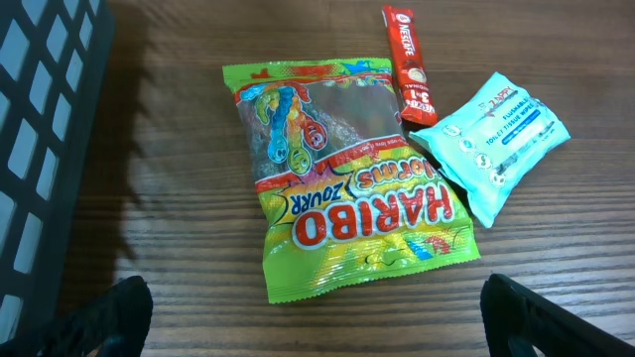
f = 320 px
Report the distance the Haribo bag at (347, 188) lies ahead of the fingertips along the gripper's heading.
0.106m
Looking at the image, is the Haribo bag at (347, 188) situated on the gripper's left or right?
right
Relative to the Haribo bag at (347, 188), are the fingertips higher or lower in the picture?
lower
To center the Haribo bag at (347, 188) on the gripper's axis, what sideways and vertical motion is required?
right 0.019m / down 0.021m
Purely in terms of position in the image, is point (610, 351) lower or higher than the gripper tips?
lower
